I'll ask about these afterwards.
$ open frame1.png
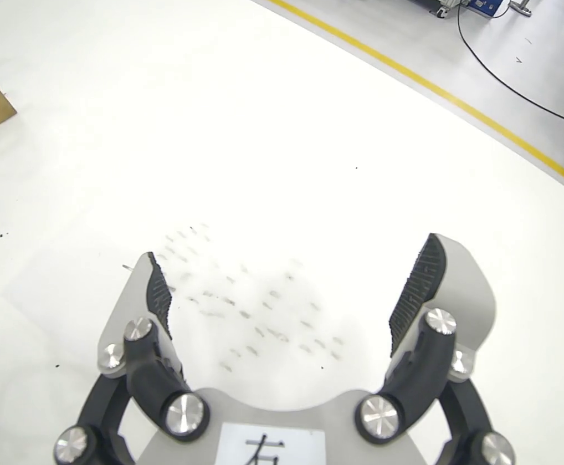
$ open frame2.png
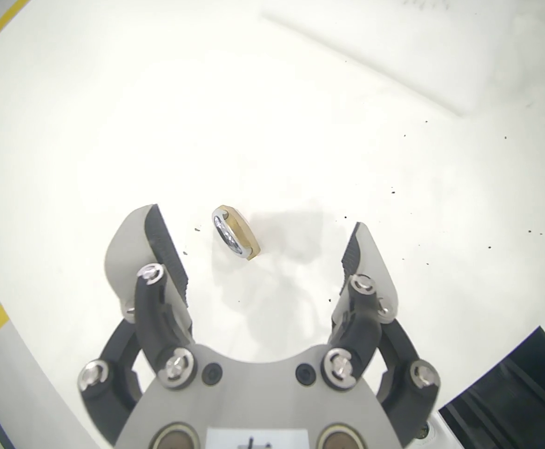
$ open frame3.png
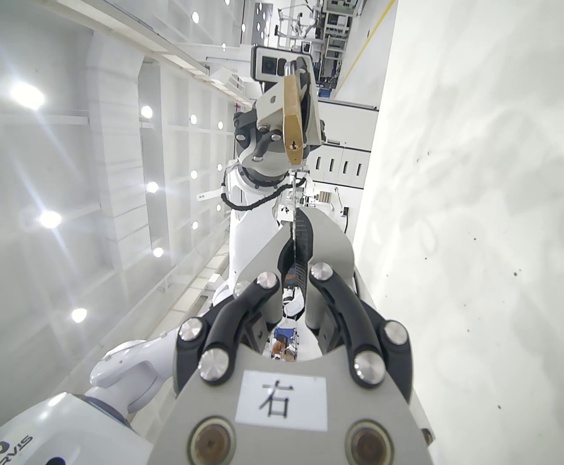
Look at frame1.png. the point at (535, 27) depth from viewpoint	2.780 m
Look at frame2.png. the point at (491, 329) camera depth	0.188 m
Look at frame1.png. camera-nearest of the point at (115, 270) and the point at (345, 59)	the point at (115, 270)
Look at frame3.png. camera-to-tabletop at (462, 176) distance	0.197 m
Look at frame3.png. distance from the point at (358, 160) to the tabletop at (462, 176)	2.041 m
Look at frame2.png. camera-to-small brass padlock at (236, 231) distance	0.161 m
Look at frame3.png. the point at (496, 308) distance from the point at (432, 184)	0.147 m
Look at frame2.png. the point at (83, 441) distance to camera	0.210 m
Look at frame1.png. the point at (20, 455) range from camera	0.125 m
